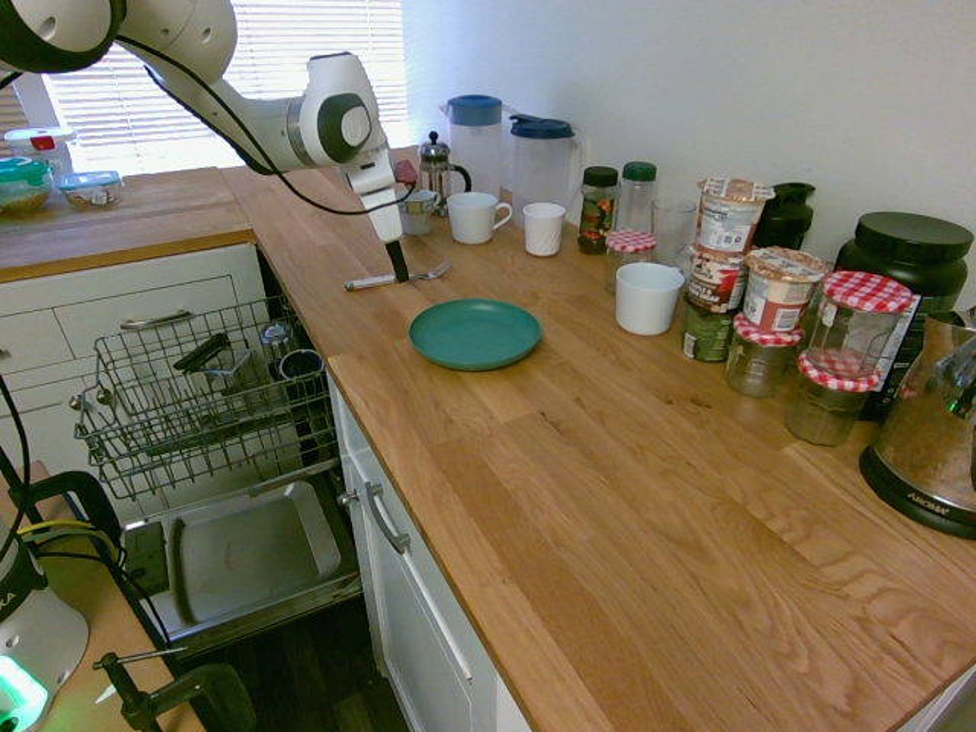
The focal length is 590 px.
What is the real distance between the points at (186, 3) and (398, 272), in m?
0.49
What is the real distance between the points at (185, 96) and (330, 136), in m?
0.17
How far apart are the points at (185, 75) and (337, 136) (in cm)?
20.3
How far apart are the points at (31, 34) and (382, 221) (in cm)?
49.8
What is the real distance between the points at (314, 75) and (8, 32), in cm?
43.6
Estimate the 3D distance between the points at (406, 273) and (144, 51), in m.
0.49
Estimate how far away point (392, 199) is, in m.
0.87
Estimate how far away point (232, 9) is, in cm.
59.6
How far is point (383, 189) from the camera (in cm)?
87.0
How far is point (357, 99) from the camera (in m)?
0.80
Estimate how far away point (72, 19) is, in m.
0.41
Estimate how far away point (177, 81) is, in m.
0.62
